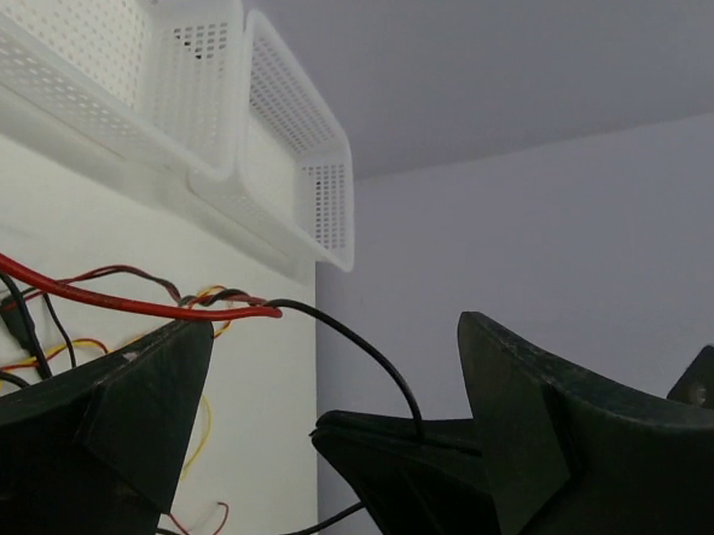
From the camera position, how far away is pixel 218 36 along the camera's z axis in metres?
0.53

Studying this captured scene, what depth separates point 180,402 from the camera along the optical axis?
0.411 feet

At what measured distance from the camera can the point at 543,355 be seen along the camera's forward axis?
0.339 feet

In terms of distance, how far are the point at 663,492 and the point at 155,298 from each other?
51.0cm

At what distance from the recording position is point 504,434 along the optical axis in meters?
0.11

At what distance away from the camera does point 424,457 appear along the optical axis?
0.596 feet

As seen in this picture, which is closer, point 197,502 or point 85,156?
point 85,156

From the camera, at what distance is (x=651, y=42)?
0.65 metres

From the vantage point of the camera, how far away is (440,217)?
0.91 meters

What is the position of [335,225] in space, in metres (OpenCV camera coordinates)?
(-0.038, -0.073, 0.825)

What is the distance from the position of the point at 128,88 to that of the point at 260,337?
36.5 centimetres

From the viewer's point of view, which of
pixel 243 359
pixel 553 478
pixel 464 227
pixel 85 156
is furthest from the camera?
pixel 464 227

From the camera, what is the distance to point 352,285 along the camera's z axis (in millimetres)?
934

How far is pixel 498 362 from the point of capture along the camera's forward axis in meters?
0.11

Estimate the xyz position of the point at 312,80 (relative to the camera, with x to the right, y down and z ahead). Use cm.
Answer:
(-6.9, -28.7, 72.4)

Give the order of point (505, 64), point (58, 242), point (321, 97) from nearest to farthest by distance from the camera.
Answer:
point (58, 242)
point (505, 64)
point (321, 97)

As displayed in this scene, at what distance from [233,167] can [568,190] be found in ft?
2.02

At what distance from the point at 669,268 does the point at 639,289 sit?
0.06 m

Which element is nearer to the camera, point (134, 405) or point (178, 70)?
point (134, 405)

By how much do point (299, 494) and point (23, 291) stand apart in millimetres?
528

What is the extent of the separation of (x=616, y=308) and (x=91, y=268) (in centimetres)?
74.5

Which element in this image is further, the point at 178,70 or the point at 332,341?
the point at 332,341

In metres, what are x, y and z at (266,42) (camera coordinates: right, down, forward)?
(-0.120, -0.298, 0.623)
